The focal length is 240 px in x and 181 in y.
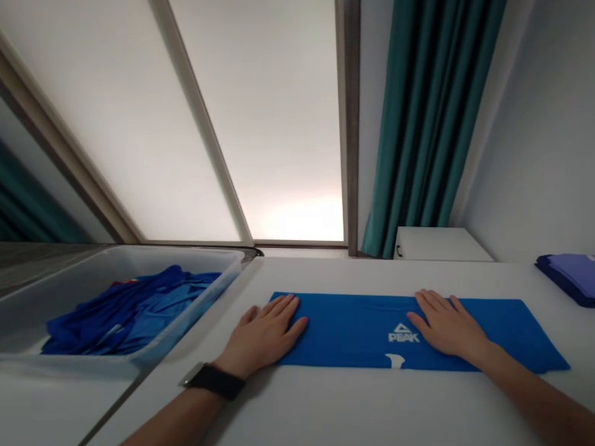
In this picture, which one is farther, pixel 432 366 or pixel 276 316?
pixel 276 316

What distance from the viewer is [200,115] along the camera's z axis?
1.522 metres

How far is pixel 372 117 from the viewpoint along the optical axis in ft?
3.667

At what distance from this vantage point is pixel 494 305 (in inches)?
14.46

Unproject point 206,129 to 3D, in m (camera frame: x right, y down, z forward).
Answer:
(-0.483, -0.702, 1.584)

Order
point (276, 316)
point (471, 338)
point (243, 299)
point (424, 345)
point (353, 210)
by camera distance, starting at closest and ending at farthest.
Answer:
1. point (471, 338)
2. point (424, 345)
3. point (276, 316)
4. point (243, 299)
5. point (353, 210)

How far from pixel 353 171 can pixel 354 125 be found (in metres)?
0.320

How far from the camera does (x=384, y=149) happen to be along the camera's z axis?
1143 millimetres

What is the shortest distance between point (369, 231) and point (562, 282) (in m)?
1.160

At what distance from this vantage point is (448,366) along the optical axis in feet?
0.934

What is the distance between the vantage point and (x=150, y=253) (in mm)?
704

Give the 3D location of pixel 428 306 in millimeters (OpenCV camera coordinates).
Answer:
(235, 206, 389)

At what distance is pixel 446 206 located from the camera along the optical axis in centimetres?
118.7

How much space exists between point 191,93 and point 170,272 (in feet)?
4.373

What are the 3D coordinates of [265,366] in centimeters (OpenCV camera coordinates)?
(-4.0, 25.8, 34.6)

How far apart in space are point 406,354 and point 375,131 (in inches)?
47.74

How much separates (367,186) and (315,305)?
1.104m

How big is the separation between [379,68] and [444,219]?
3.321 ft

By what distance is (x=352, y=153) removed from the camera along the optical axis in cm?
133.5

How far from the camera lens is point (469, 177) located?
1.243 m

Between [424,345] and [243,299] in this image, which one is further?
[243,299]

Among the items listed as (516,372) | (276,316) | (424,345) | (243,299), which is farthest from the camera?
(243,299)

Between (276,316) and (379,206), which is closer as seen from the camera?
(276,316)
